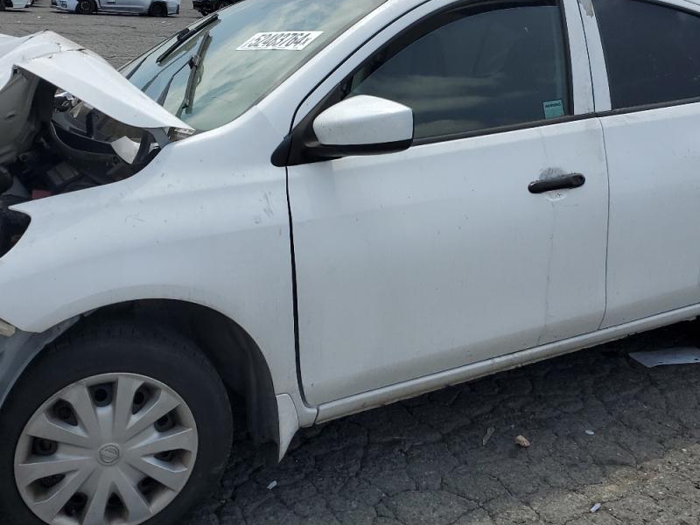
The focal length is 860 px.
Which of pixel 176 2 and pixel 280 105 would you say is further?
pixel 176 2

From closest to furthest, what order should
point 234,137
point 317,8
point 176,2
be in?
point 234,137 → point 317,8 → point 176,2

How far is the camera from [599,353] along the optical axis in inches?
175

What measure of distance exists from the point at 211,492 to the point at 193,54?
182 cm

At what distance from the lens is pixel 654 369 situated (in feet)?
13.9

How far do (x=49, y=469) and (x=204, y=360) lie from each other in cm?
55

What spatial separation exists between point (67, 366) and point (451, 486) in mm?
1486

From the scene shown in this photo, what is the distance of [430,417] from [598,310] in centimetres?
86

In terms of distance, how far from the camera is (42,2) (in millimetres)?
38676

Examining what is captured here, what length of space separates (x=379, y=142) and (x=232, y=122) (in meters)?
0.51

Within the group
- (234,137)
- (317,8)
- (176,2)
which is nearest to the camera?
(234,137)

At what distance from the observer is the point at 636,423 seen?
373 cm

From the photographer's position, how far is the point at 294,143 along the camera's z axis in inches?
111

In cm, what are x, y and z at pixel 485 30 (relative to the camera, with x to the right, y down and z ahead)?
(52, -89, 326)

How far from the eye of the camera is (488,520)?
9.96 feet

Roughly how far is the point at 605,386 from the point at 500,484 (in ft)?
3.50

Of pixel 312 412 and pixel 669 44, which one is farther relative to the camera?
pixel 669 44

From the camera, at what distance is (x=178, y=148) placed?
273 centimetres

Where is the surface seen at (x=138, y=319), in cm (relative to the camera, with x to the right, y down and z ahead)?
(-67, 18, 275)

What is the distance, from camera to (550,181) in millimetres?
3206

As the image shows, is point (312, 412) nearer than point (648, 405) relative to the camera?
Yes

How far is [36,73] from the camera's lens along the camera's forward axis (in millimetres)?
2600

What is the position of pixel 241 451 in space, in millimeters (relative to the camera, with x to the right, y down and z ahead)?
(-435, 758, 3483)
